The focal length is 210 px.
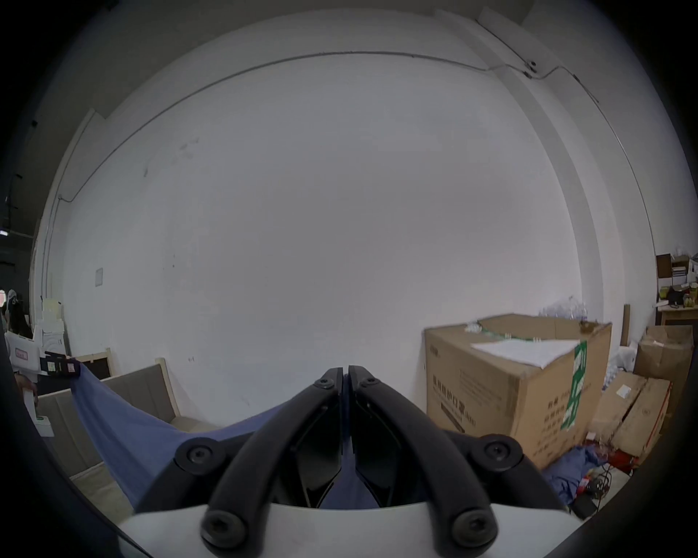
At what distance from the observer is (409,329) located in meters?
0.892

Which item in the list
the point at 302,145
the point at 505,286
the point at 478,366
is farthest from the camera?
the point at 302,145

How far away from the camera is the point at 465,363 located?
507mm

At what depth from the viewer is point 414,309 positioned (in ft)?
2.945

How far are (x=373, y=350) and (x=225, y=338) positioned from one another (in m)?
0.736

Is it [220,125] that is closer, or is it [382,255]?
[382,255]

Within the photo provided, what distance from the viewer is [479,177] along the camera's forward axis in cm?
93.6

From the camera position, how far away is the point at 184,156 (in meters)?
0.991

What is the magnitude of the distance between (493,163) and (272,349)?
1.638 metres

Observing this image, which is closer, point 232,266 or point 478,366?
point 478,366

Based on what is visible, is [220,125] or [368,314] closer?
[368,314]

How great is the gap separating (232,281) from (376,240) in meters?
0.722

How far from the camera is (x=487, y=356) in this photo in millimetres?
427

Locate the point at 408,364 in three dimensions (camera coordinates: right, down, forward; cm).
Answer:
(27.5, 39.4, 88.0)

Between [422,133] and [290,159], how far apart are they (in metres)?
0.772

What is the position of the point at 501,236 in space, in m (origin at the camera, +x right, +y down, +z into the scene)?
(0.830, -0.234, 0.911)

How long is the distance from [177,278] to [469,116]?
2130mm

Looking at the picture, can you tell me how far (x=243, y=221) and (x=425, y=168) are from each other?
3.234ft

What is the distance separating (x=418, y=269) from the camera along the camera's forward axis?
91.0 centimetres

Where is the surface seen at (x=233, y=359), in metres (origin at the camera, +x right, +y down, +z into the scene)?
(-0.586, 0.404, 0.890)

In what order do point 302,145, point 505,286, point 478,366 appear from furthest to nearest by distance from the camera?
point 302,145, point 505,286, point 478,366

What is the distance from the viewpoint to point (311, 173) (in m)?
0.955

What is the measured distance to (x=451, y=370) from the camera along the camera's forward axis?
604mm
